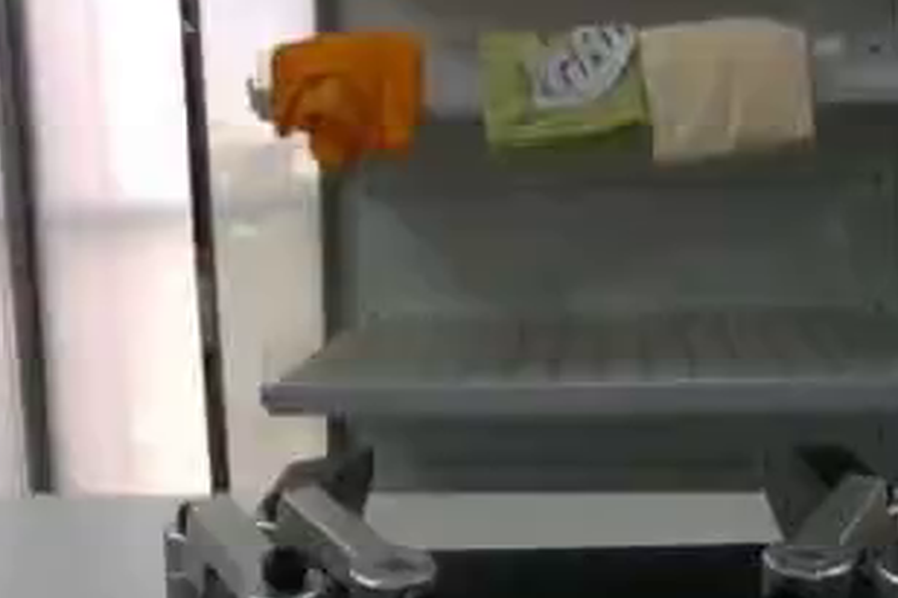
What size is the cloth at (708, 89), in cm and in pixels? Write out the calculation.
Physical size ≈ 18.8 cm
Edge pixels: (647, 97), (809, 77)
Size in pixels = sqrt((809 - 647)^2 + (97 - 77)^2) = 163 px
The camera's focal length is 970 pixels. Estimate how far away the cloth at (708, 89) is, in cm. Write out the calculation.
Depth = focal length * physical size / size in pixels = 970 * 18.8 / 163 = 111.9 cm
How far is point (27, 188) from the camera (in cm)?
186.2
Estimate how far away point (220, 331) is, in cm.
111.5
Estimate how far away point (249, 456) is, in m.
1.21
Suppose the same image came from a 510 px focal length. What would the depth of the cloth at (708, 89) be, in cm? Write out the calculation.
Depth = focal length * physical size / size in pixels = 510 * 18.8 / 163 = 58.8 cm
